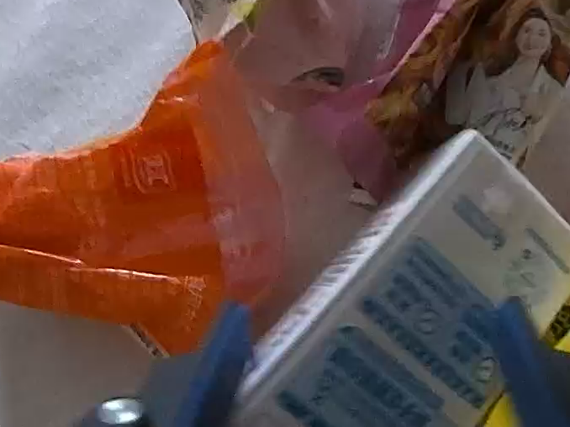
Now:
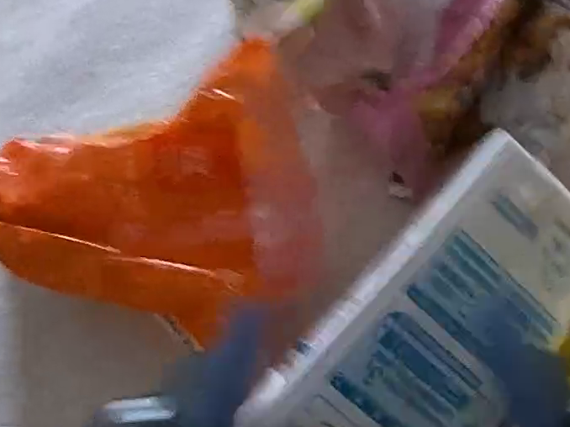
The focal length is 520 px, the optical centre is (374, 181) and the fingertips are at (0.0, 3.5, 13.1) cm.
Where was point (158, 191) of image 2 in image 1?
[121, 200]
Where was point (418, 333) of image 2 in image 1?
[371, 349]
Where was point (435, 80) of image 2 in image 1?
[387, 78]
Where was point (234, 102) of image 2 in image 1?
[190, 107]
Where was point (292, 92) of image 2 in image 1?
[248, 94]
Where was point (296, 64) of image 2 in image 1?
[248, 66]
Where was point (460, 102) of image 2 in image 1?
[417, 102]
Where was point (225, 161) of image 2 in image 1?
[186, 167]
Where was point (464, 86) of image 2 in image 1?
[422, 84]
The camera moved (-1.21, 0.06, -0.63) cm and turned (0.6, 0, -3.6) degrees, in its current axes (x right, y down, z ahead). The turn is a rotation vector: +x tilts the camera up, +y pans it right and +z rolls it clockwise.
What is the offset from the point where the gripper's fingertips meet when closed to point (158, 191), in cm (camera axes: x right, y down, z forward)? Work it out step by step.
Match in image 1: (121, 200)
Lens distortion: too large to triangulate
Depth ~ 14.2 cm
Right of the camera ~ -6.3 cm
Down from the camera ~ 0.3 cm
From the fingertips = (right, down, depth) - fingertips = (-6.3, 0.3, 14.2) - (0.0, 3.5, 13.1) = (-6.3, -3.2, 1.1) cm
Between the fingers? no
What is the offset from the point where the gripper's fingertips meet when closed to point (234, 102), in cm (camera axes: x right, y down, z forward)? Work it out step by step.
Match in image 1: (190, 107)
Lens distortion: too large to triangulate
Depth ~ 14.9 cm
Right of the camera = (x - centre x) * depth / focal length = (234 - 374) * 14.9 / 520 = -4.0 cm
Down from the camera = (y - centre y) * depth / focal length = (102 - 181) * 14.9 / 520 = -2.3 cm
From the fingertips = (right, down, depth) - fingertips = (-4.0, -2.3, 14.9) - (0.0, 3.5, 13.1) = (-4.0, -5.8, 1.8) cm
Between the fingers? no
